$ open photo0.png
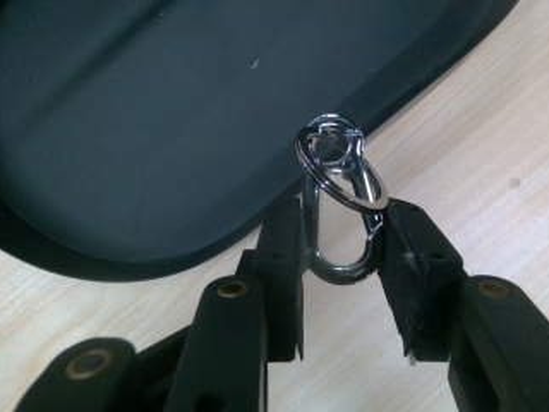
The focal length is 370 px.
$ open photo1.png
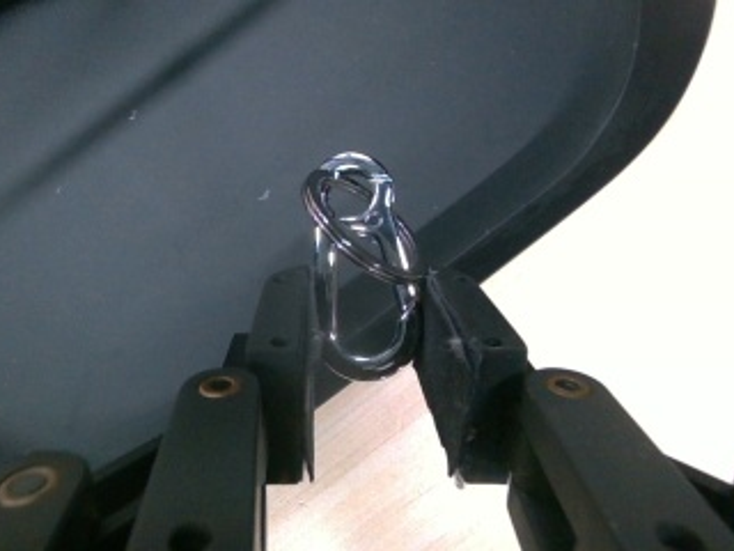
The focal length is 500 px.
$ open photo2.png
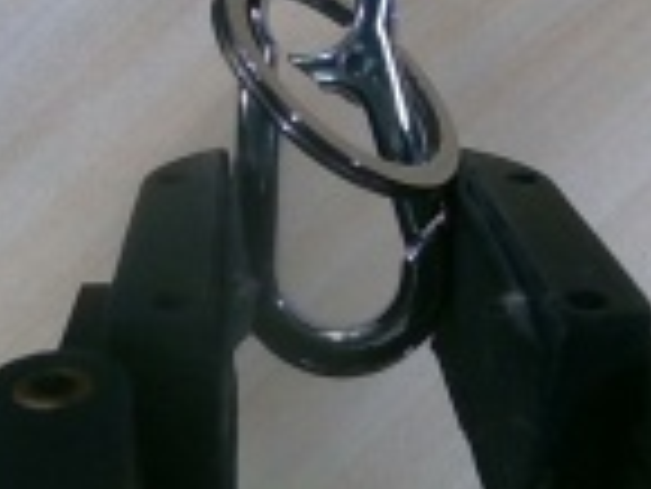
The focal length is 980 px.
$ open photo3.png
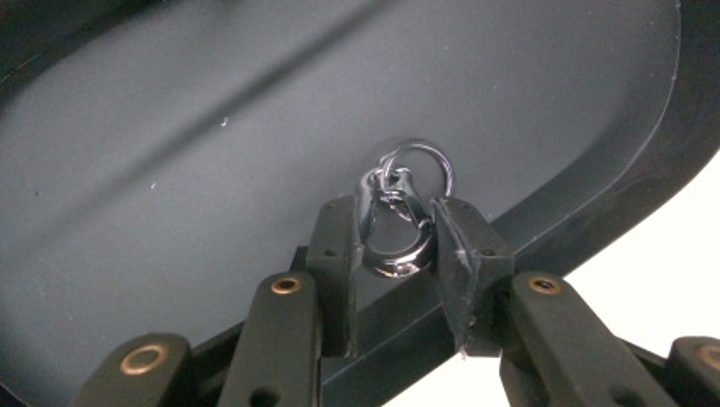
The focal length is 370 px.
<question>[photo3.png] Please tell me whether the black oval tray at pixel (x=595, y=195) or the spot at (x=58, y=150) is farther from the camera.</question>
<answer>black oval tray at pixel (x=595, y=195)</answer>
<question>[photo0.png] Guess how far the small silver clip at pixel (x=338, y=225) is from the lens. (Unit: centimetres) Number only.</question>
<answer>19.4</answer>
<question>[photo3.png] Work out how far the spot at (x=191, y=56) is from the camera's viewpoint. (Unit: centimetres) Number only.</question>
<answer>12.6</answer>
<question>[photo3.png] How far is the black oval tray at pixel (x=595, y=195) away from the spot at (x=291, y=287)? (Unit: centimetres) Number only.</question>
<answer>13.2</answer>
